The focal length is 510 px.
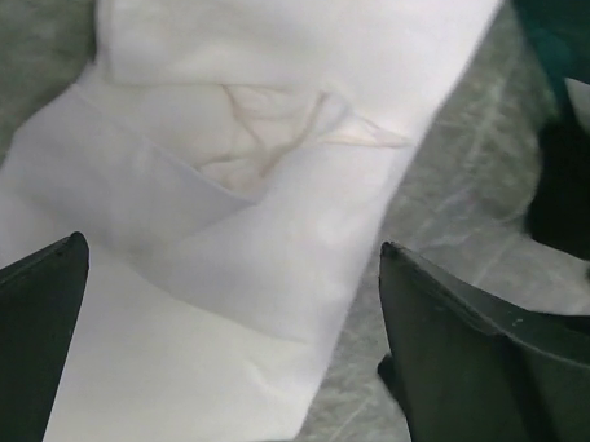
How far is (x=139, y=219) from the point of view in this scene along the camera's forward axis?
216mm

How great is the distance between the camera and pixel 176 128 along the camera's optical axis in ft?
0.697

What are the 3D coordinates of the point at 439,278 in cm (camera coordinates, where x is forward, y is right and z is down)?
(11.6, 3.2, 1.3)

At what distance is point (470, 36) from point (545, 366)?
0.809 feet

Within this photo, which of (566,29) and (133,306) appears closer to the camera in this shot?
(133,306)

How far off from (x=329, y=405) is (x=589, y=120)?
0.280 meters

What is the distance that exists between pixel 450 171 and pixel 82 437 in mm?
279

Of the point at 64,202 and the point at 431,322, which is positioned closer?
the point at 431,322

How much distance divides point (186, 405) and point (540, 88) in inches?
12.98

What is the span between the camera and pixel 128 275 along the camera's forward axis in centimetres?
22.6

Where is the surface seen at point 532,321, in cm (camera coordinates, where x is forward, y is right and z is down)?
(9.4, 4.2, 1.8)

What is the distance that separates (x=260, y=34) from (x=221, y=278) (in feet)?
0.379

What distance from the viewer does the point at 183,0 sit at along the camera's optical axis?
18.8cm

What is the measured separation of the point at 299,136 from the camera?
0.800 feet

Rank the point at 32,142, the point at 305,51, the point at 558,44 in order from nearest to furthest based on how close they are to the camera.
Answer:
the point at 32,142
the point at 305,51
the point at 558,44

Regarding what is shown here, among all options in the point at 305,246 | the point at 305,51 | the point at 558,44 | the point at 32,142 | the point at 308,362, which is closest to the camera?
the point at 32,142

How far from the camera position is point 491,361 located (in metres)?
0.083

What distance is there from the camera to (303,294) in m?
0.278

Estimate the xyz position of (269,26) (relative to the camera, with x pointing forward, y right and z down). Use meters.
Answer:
(0.212, -0.011, -0.084)

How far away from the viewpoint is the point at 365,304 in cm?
36.4

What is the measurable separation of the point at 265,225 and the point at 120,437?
0.125m

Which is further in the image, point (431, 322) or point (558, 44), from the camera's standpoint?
point (558, 44)

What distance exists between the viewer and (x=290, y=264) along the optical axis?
0.267 meters
